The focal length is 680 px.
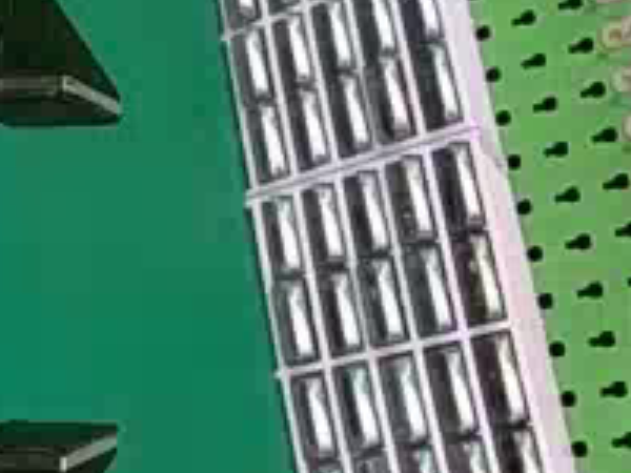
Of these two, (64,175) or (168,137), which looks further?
(168,137)

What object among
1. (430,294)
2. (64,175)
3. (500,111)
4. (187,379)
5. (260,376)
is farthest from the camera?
(500,111)

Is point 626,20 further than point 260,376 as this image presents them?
Yes

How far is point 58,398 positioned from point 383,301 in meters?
0.268

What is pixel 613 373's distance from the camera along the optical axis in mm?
627

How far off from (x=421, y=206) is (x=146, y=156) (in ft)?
0.724

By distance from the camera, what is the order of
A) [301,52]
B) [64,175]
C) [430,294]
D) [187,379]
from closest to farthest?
[64,175]
[187,379]
[430,294]
[301,52]

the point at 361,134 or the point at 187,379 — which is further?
the point at 361,134

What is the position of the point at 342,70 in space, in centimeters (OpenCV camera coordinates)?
(2.6, -14.9, 62.8)

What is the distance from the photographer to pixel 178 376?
511 mm

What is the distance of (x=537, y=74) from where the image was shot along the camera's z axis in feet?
2.304

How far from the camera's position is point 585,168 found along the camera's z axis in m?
0.667

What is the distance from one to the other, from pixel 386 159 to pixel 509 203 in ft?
0.487

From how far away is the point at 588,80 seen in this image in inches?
26.67

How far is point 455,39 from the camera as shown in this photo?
60.6 cm

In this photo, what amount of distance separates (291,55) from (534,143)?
10.30 inches

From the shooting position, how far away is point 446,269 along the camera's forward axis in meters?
0.558

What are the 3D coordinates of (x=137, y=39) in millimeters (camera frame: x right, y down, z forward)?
(-138, -156, 573)

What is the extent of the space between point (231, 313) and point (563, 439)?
1.058 ft

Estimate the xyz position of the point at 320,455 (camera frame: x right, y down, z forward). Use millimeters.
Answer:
(5, 192, 591)

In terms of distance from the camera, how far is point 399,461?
1.824ft

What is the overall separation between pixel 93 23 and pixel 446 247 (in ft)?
1.035

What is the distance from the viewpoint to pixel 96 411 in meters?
0.435
